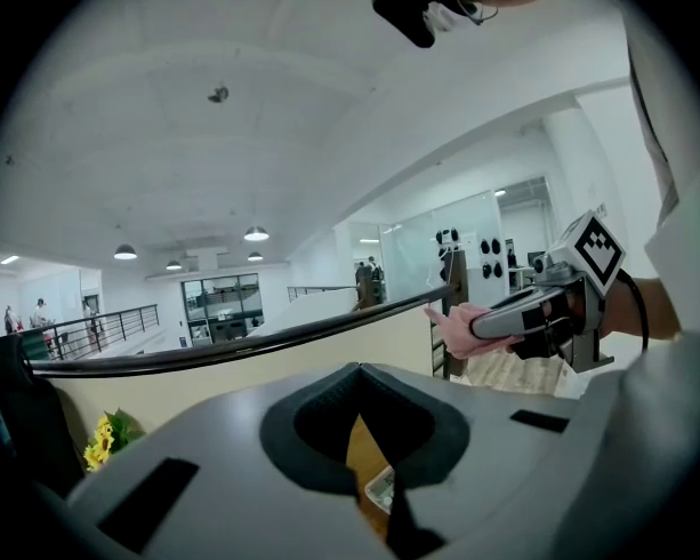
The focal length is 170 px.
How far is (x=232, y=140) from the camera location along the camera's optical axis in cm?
193.5

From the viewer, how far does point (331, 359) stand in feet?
1.988

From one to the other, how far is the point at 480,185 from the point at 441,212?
91.3 centimetres

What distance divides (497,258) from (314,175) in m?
3.704

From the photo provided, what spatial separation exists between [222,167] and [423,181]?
395.3 cm

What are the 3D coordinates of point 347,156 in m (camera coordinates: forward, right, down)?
(2.153, -0.044, -1.773)

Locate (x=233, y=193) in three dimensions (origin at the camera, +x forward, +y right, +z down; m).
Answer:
(3.301, -2.677, -1.967)

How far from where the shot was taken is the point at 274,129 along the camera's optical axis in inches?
79.60

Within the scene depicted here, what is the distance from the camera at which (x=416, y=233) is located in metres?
3.675

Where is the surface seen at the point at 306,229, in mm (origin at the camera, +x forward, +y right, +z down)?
(3799, -994, -1161)

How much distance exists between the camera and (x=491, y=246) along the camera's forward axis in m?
2.407

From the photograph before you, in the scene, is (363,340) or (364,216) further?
(364,216)

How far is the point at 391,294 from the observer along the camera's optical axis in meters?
4.168

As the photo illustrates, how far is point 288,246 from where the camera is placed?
517.0 centimetres

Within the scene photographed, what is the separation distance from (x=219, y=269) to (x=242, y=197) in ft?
9.650

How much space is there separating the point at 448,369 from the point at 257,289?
21.169ft

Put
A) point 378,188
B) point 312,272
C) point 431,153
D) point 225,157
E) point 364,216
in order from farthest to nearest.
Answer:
point 312,272, point 364,216, point 225,157, point 378,188, point 431,153

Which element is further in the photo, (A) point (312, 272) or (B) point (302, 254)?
(B) point (302, 254)

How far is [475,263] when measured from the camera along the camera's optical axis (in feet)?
8.815

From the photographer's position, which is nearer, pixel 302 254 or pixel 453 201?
pixel 453 201

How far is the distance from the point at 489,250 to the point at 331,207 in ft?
9.229

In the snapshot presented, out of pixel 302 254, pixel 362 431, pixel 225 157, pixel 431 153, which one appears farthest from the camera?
pixel 302 254

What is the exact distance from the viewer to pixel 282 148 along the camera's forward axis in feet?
7.985
